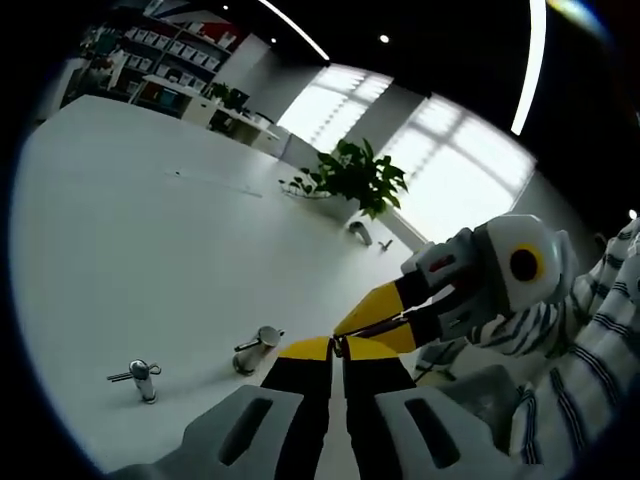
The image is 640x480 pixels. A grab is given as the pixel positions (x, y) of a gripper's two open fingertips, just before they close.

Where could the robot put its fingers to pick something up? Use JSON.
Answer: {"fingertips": [[235, 338], [271, 369]]}

